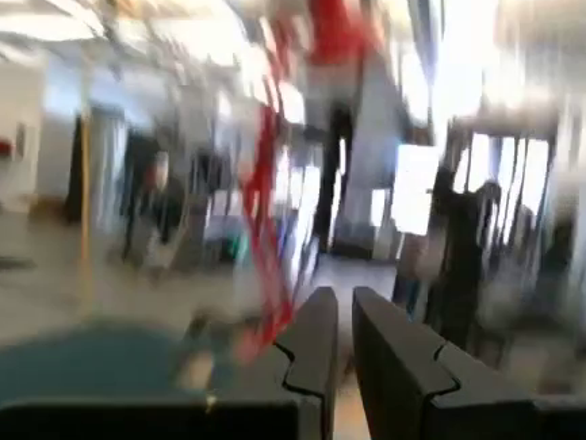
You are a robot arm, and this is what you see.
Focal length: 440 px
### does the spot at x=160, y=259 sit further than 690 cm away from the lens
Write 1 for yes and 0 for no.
0

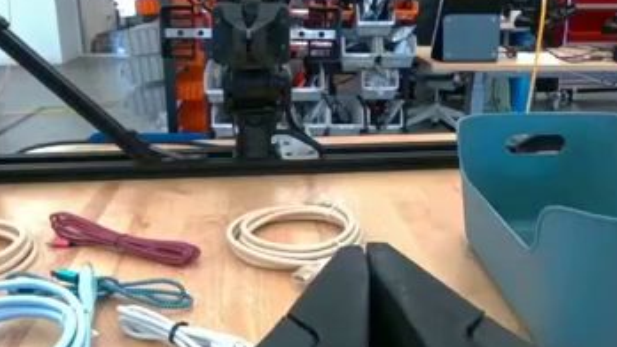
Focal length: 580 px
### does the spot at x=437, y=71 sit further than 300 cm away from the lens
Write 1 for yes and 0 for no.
0

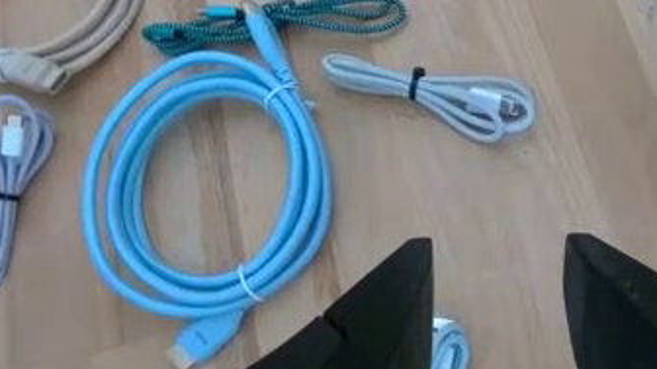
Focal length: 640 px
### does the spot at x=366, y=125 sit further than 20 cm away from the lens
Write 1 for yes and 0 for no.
1

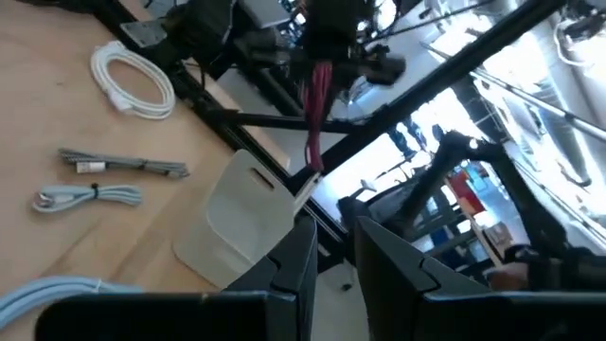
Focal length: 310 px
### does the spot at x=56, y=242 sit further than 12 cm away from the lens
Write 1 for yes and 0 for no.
1

